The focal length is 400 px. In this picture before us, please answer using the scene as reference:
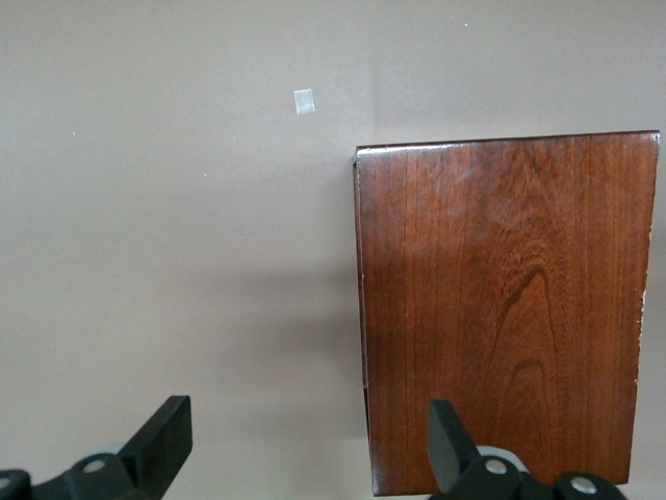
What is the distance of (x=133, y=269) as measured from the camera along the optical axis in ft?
1.882

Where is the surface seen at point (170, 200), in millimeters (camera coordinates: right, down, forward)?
(-229, -75, 555)

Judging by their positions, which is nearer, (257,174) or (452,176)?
(452,176)

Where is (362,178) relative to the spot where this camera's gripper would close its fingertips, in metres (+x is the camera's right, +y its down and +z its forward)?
(0.033, -0.127, 0.178)

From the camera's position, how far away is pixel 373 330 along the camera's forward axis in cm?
36.8

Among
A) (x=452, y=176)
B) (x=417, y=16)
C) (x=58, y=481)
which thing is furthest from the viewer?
(x=417, y=16)

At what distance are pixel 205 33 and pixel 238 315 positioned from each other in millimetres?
379

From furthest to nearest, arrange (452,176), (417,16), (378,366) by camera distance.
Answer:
1. (417,16)
2. (378,366)
3. (452,176)

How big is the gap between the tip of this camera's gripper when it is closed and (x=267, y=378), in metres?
0.465

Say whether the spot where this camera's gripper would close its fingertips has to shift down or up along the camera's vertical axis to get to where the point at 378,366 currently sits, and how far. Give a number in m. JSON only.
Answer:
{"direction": "down", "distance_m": 0.041}

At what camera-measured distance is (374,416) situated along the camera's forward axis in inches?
15.15

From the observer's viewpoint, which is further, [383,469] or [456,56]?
[456,56]

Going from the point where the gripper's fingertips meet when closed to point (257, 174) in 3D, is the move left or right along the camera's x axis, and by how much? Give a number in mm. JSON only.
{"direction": "left", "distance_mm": 97}

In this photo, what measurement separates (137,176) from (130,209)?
48mm

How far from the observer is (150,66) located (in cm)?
52.2

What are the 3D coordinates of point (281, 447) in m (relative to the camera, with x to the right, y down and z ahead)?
(-0.085, 0.300, 0.625)

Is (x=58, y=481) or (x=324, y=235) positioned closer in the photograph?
(x=58, y=481)

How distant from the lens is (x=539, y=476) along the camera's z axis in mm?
397

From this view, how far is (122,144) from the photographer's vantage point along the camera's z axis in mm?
541

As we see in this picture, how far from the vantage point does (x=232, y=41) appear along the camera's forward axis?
51.5 centimetres

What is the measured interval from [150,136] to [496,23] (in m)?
0.476

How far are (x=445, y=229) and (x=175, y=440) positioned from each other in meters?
0.275

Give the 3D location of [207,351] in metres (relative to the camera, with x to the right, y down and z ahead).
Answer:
(-0.191, 0.144, 0.596)

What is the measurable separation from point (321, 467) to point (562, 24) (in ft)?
2.334

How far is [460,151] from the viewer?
33.8 cm

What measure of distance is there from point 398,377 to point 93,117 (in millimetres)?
510

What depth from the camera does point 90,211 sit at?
55.9cm
